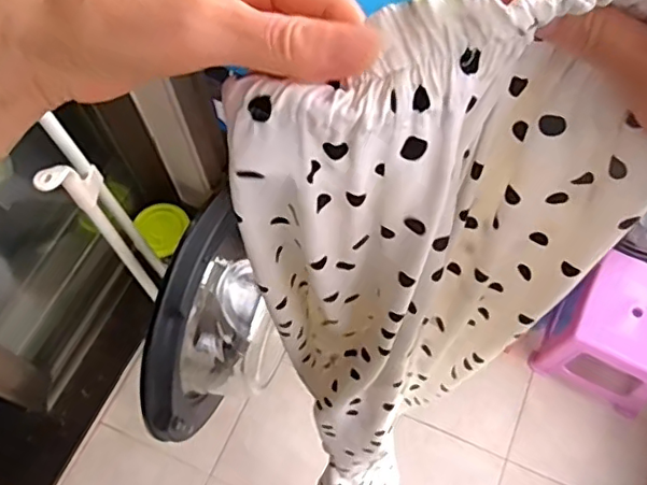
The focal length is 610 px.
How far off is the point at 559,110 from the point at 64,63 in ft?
0.636

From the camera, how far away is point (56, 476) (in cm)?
134.6

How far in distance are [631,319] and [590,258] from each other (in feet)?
3.528

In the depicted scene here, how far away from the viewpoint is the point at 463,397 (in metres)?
1.402

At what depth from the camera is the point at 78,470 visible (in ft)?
4.458

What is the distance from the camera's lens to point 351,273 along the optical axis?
365mm

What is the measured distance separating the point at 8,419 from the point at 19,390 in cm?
6.7

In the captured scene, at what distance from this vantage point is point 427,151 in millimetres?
243

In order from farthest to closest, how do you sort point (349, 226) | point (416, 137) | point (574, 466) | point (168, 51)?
point (574, 466) > point (349, 226) > point (416, 137) > point (168, 51)

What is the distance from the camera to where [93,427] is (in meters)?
1.396

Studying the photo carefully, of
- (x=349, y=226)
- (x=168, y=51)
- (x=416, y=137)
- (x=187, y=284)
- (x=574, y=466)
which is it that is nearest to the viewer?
(x=168, y=51)

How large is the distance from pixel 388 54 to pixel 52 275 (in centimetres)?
118.8

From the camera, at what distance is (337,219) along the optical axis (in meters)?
0.294

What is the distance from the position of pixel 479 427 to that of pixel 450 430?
0.218 feet

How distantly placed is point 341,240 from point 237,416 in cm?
117.0

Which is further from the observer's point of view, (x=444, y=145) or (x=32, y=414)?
(x=32, y=414)

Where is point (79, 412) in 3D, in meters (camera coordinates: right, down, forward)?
(-0.562, 0.391, 1.405)

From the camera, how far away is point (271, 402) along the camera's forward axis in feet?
4.552

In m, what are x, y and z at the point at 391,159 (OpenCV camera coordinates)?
(0.027, -0.033, 0.243)

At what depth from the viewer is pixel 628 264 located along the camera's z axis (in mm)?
1257

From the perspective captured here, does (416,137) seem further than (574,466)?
No

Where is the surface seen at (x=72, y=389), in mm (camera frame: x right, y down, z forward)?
(-580, 341, 1414)

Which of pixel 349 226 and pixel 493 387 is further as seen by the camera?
pixel 493 387
